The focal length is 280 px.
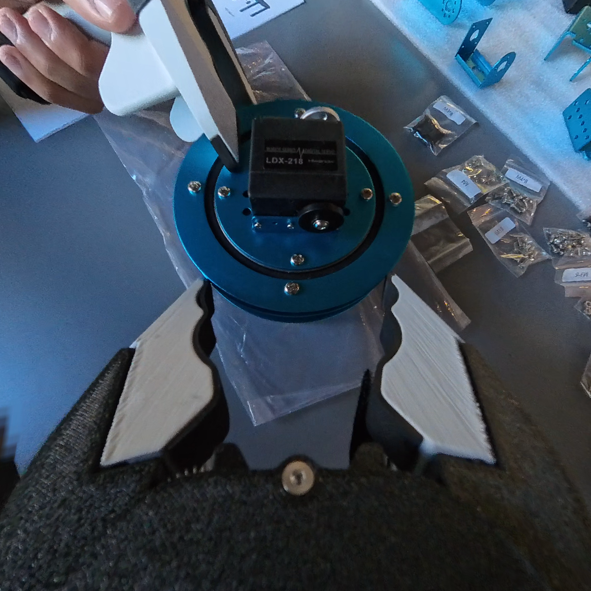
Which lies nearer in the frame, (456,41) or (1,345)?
(1,345)

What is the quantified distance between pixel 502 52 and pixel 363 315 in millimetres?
303

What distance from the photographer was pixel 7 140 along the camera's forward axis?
23.3 cm

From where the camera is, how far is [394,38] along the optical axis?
27.7 centimetres

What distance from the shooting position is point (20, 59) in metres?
0.16

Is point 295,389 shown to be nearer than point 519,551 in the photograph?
No

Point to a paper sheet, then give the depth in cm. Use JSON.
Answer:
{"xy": [250, 0], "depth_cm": 28.6}

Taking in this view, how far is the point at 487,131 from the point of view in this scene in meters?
0.25

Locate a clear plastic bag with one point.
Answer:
(293, 364)

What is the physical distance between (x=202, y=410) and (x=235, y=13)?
37.3cm

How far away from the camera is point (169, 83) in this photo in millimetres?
131

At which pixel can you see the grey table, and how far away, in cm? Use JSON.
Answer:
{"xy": [61, 239], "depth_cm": 21.1}

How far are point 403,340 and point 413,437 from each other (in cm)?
3.3

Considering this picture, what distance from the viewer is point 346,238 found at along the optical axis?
132mm

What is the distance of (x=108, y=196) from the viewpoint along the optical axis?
22.2cm

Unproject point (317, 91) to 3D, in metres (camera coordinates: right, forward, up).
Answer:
(0.021, 0.256, 0.185)

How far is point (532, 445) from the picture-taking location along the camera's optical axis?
0.191 feet

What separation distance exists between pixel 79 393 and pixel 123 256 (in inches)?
3.84

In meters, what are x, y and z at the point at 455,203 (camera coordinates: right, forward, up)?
(0.132, 0.225, 0.074)

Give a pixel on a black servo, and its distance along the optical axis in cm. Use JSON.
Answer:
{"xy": [294, 172], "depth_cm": 11.6}

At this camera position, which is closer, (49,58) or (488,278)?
(49,58)
